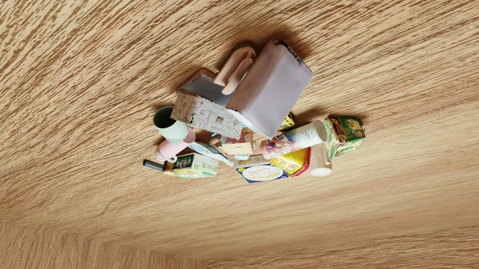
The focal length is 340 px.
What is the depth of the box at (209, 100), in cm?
96.6
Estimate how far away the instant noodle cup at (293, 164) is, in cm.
124.4
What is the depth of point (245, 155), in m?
1.29
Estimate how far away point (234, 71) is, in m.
0.81
